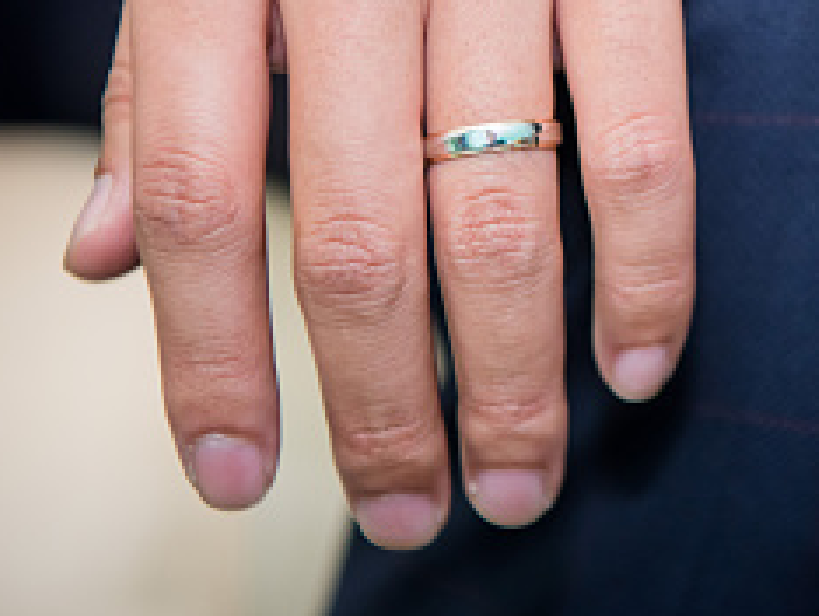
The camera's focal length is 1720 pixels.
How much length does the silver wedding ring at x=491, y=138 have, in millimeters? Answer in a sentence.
The estimate for the length of the silver wedding ring at x=491, y=138 is 21 mm.
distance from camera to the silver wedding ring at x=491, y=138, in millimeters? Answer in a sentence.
From the viewpoint of this photo, the silver wedding ring at x=491, y=138 is 263 mm away.
